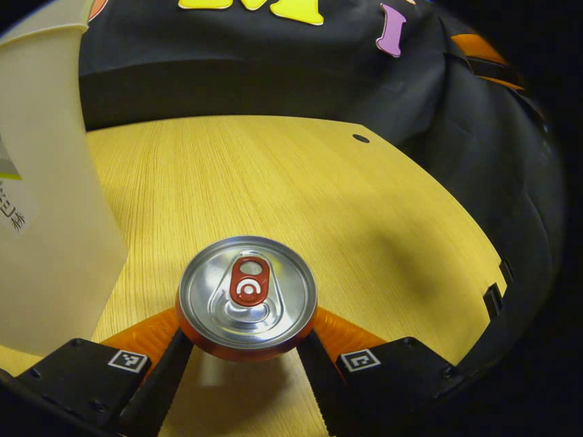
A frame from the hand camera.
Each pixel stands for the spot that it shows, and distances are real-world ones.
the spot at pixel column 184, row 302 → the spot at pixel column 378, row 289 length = 0.196 m
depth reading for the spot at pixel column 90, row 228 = 0.104 m
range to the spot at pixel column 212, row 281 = 0.093 m
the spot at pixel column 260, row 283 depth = 0.096 m
